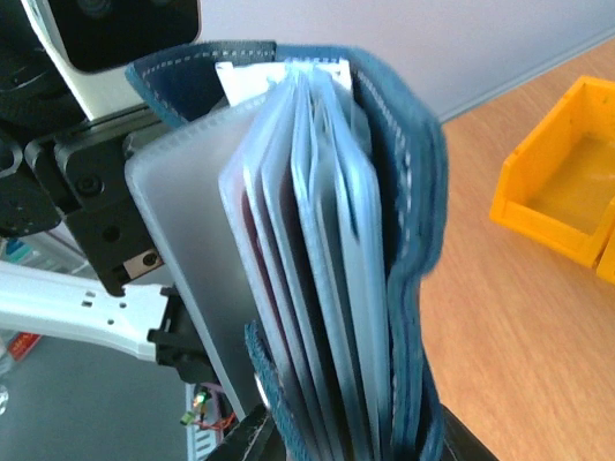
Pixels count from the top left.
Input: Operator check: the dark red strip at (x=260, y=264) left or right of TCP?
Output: left
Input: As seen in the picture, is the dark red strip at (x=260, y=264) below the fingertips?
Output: no
